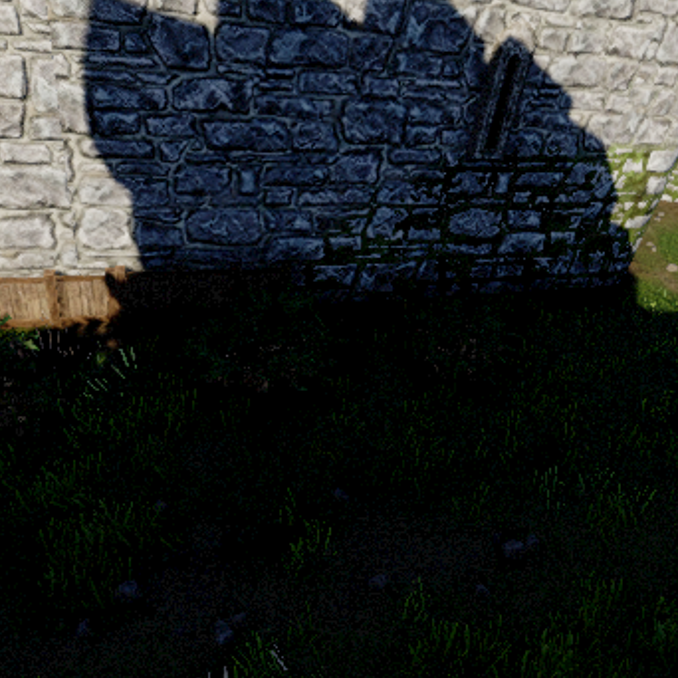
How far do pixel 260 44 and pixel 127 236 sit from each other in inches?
155

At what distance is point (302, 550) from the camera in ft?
28.4

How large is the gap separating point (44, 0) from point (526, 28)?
7283 millimetres

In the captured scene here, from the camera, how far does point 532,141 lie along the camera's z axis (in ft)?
38.2

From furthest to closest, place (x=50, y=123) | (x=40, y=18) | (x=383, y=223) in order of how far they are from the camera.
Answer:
1. (x=383, y=223)
2. (x=50, y=123)
3. (x=40, y=18)

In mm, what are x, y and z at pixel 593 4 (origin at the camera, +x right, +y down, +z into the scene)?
(4411, -5817, 10045)

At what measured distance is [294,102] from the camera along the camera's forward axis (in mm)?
10017

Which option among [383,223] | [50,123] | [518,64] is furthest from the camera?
[383,223]

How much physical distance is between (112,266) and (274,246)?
9.20 feet

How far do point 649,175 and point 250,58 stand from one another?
29.1 feet

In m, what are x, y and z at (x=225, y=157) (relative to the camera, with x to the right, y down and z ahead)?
(-1.84, -3.07, 10.40)

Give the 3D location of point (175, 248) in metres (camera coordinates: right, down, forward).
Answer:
(-2.82, -1.68, 11.34)

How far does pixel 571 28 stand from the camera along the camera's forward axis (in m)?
10.2

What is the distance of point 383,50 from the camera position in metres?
9.77

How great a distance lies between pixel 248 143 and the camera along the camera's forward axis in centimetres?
1033

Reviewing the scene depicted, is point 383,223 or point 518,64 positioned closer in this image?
point 518,64

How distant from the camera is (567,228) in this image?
13.4 metres

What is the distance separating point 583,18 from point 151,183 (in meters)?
7.88

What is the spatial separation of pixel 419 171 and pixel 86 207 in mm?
5724

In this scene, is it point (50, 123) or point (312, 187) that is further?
point (312, 187)

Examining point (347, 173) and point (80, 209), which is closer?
point (80, 209)

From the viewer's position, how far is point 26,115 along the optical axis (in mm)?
9231

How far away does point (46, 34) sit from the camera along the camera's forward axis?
8569 mm
